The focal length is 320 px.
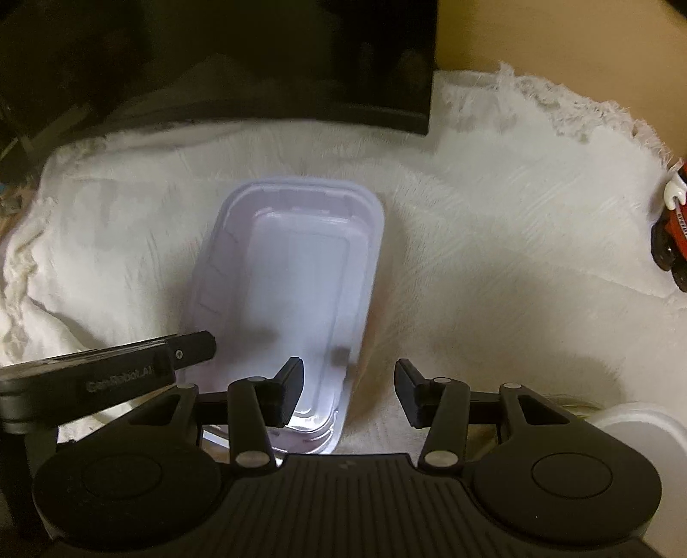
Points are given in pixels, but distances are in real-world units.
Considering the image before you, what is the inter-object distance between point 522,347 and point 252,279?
20.6cm

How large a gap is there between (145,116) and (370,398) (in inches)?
14.87

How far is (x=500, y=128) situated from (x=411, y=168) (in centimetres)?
11.5

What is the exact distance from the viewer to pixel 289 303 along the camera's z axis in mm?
172

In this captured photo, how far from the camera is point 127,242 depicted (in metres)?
0.258

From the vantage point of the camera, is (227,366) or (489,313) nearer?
(227,366)

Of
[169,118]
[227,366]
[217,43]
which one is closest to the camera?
[227,366]

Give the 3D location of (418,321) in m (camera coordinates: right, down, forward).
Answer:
(0.056, 0.026, 0.237)

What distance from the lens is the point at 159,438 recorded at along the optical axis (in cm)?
5.6

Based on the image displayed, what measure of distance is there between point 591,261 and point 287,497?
0.328 metres

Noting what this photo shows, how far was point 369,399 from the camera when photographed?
21.3 centimetres

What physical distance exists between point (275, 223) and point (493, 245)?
187 mm

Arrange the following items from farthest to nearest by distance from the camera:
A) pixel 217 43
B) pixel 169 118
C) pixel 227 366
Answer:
pixel 169 118, pixel 217 43, pixel 227 366

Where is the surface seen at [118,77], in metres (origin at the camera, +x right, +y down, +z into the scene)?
(-0.253, -0.235, 0.229)

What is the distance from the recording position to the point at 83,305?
10.00 inches

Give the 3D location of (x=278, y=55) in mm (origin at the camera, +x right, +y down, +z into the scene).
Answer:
(-52, -183, 199)

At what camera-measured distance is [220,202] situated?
0.248 m

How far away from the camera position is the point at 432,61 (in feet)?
0.566

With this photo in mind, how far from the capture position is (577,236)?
0.821ft

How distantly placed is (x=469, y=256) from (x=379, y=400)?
0.139m

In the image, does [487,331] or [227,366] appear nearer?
[227,366]

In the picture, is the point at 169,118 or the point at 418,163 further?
the point at 169,118

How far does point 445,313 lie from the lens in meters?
0.240
